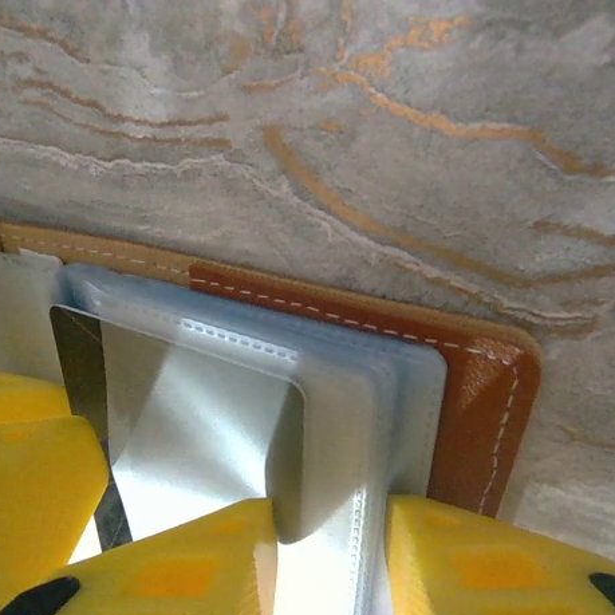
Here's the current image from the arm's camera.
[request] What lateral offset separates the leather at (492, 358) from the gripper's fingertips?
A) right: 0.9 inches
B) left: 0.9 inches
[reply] A
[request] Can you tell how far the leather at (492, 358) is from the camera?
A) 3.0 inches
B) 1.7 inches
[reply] A
